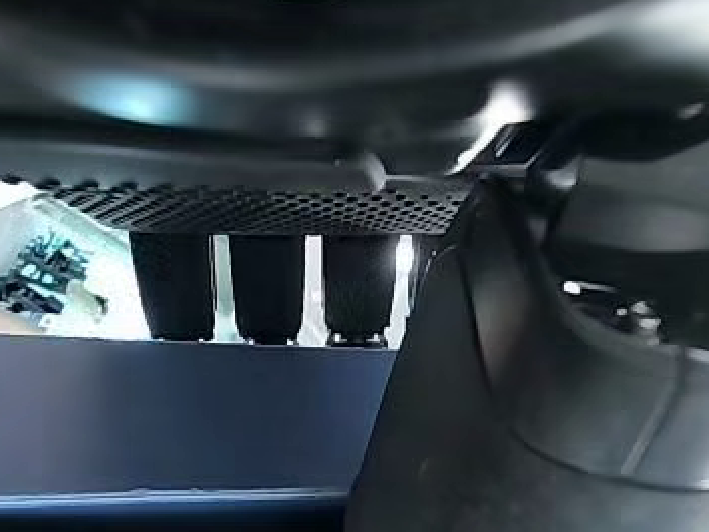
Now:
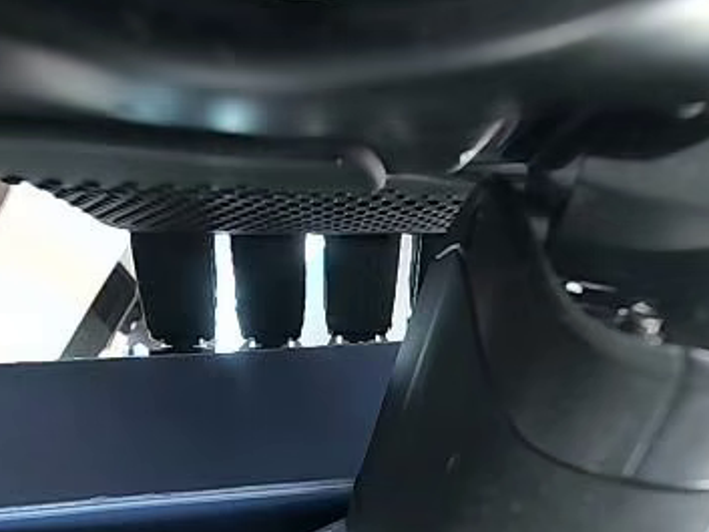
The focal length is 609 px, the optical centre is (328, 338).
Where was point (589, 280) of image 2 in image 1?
on the gripper
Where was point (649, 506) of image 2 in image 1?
on the gripper
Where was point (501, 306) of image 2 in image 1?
on the gripper
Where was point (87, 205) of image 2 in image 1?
on the gripper
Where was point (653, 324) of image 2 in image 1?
on the gripper
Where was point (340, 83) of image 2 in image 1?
on the gripper
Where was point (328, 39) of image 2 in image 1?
on the gripper
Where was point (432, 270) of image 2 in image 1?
on the gripper
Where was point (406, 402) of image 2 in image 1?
on the gripper
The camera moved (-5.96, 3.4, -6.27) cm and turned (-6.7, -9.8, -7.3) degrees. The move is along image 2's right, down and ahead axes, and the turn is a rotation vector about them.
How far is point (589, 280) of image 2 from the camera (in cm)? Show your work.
Match in image 1: it moves with the camera, so can't triangulate
Depth ≈ 5.8 cm
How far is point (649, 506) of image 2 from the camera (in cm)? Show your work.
Match in image 1: it moves with the camera, so can't triangulate
Depth ≈ 5.4 cm
